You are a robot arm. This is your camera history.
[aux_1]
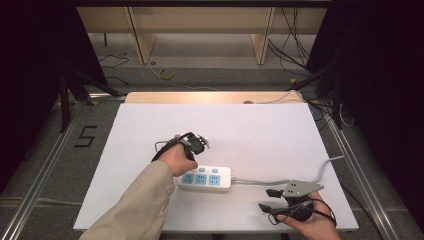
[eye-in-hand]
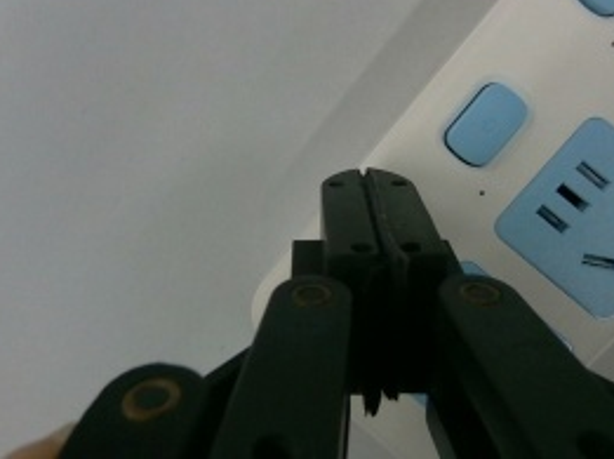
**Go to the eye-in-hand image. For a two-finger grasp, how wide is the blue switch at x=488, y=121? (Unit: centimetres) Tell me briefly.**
Measured across, the blue switch at x=488, y=121 comes to 1.2 cm.

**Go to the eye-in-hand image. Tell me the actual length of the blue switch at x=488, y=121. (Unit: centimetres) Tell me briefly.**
The object referred to as the blue switch at x=488, y=121 is roughly 1.8 cm long.

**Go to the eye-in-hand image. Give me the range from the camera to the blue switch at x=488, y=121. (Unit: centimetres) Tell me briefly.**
The blue switch at x=488, y=121 sits 11.3 cm from the camera.

